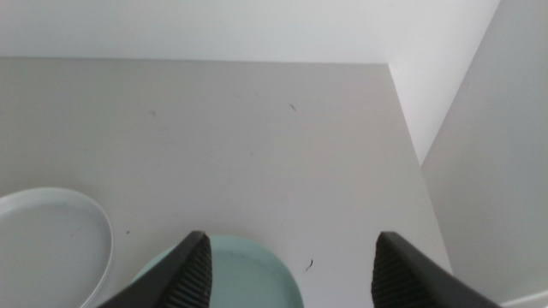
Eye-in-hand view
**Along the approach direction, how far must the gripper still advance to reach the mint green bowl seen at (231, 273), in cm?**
25.7 cm

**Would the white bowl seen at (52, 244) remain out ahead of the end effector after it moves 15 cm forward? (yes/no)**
yes

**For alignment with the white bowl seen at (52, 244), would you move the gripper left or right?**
left

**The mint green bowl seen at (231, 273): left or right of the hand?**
left

